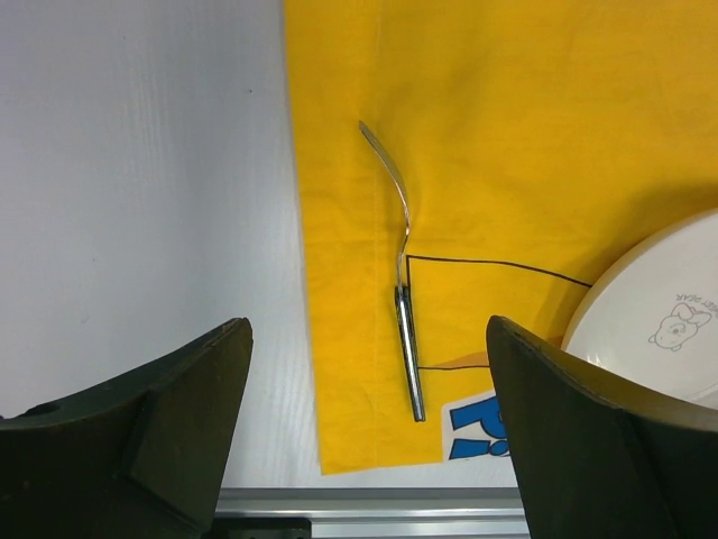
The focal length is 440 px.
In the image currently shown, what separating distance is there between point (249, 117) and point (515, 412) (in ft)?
0.585

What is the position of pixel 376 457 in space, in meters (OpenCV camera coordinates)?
(0.009, 0.149, 0.347)

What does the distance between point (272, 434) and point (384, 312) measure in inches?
5.19

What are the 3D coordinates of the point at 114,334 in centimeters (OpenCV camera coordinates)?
(-15.4, 3.9, 26.8)

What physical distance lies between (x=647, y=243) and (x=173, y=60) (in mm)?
278

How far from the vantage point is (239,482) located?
34.8cm

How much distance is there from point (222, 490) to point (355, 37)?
34.5 cm

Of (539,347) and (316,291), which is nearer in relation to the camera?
(539,347)

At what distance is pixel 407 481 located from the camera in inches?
14.46

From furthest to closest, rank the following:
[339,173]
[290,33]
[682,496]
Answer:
[339,173] → [290,33] → [682,496]

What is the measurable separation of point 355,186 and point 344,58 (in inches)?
2.48

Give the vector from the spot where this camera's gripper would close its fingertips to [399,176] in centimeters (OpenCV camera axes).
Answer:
(1.8, -6.9, 8.6)

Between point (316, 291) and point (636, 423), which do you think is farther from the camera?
point (316, 291)

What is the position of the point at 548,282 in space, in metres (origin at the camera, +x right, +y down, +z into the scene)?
(0.117, 0.008, 0.279)

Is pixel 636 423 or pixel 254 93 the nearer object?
pixel 636 423

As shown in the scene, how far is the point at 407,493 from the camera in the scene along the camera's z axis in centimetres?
37.7

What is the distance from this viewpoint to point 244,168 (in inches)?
8.93

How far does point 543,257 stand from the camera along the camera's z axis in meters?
0.270

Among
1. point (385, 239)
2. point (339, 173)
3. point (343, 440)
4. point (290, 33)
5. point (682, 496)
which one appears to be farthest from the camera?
point (343, 440)

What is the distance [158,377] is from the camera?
0.301 feet

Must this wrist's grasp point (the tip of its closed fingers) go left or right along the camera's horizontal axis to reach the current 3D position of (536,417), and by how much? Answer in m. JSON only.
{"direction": "right", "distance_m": 0.040}

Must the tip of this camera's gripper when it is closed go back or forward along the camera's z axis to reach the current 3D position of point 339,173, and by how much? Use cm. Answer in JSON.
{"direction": "forward", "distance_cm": 8.3}

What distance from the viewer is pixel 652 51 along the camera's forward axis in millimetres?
218

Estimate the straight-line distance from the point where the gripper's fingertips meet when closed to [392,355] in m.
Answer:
0.153

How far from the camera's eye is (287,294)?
0.871ft

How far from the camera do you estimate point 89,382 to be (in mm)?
285

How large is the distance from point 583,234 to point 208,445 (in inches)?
9.50
